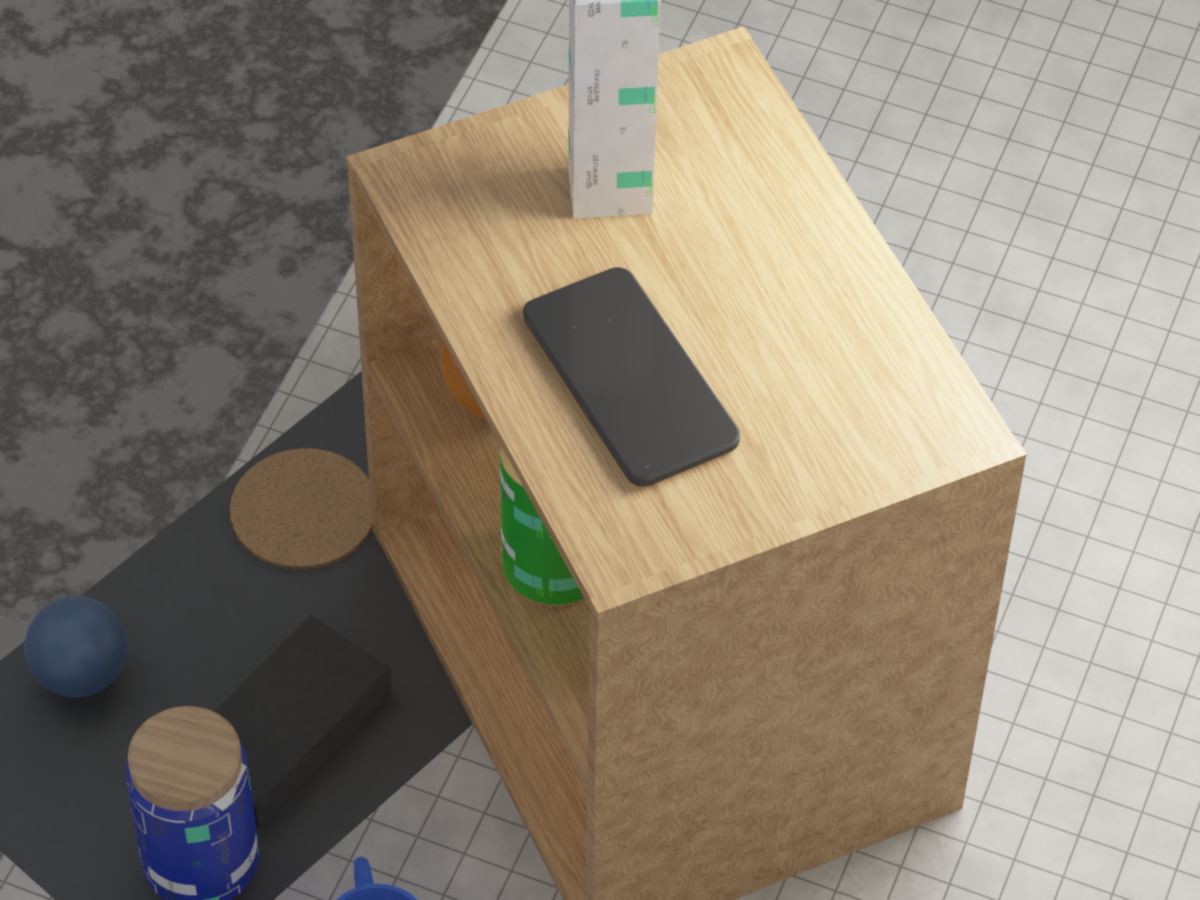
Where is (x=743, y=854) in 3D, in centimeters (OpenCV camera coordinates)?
(9.0, 25.3, 218.8)

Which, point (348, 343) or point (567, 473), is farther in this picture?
point (348, 343)

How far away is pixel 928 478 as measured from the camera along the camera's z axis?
6.414ft

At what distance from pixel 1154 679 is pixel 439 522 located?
494 millimetres

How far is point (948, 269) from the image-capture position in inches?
100.28

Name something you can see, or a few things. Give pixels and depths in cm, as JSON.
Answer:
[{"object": "coaster", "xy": [302, 509], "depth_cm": 240.6}, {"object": "ball", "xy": [75, 646], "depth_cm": 226.7}]

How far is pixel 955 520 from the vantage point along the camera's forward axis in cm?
198.8

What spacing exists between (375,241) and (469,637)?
318 millimetres

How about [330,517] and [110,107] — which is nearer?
[330,517]

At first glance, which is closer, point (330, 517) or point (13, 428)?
point (330, 517)

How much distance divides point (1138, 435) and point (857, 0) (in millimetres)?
457

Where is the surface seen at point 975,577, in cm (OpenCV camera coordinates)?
(22.0, 7.5, 204.8)

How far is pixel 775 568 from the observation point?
1943 mm

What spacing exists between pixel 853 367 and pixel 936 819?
15.62 inches

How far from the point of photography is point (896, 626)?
6.731ft

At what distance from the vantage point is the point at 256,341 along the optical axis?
11.939 ft

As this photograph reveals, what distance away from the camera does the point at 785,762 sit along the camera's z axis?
2120mm

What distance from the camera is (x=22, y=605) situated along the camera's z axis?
3.436 m
